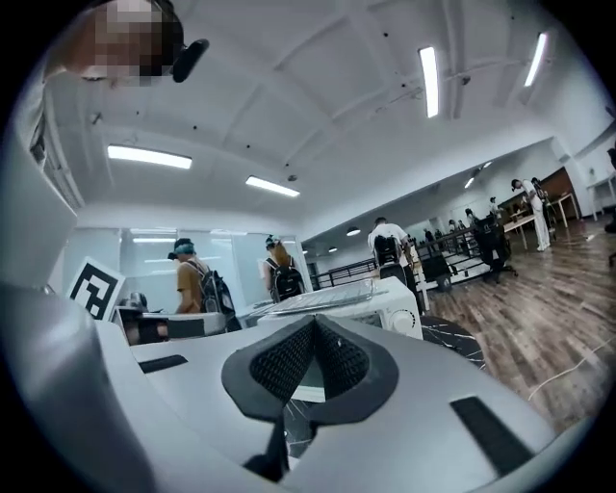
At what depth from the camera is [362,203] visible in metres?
3.33

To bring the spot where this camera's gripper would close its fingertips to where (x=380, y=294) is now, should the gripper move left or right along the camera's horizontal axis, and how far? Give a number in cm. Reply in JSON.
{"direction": "right", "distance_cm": 16.3}

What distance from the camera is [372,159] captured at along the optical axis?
3000mm

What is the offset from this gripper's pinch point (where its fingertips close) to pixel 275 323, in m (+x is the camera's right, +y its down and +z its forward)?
(-0.092, 0.146, 0.234)

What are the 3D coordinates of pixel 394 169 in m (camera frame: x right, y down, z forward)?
(1.793, -1.698, 2.826)

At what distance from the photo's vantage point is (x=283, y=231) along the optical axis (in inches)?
163.65

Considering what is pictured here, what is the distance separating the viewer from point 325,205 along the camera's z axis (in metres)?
3.84

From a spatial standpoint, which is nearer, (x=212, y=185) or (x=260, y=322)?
(x=260, y=322)

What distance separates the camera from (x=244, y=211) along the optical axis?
342.8 centimetres

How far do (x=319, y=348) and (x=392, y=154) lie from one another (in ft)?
12.64

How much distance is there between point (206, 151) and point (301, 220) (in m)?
3.01

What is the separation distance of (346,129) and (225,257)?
3.73 m

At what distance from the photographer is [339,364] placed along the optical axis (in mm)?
72

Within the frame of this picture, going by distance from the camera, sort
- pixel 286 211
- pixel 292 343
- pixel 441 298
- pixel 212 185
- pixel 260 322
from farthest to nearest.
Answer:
pixel 286 211, pixel 212 185, pixel 441 298, pixel 260 322, pixel 292 343

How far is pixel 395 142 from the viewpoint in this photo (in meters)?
2.64

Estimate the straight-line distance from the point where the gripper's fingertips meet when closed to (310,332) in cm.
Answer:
1.6

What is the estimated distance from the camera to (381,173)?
299.6 centimetres

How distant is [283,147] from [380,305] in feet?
11.21

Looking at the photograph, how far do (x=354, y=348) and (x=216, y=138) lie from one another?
3.30 metres

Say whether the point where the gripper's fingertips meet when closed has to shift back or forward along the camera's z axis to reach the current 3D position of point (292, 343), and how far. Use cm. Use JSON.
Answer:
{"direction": "back", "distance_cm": 2.9}

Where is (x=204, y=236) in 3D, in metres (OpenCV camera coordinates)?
(-2.262, -0.183, 2.577)

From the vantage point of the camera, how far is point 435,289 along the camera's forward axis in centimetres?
237.3

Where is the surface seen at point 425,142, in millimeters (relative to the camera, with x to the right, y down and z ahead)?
(2447, -2271, 2319)

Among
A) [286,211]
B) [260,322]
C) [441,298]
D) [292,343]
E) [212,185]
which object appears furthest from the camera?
[286,211]

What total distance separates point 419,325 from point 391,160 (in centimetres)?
366.6

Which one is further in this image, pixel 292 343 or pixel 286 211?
pixel 286 211

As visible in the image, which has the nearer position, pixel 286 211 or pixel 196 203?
pixel 196 203
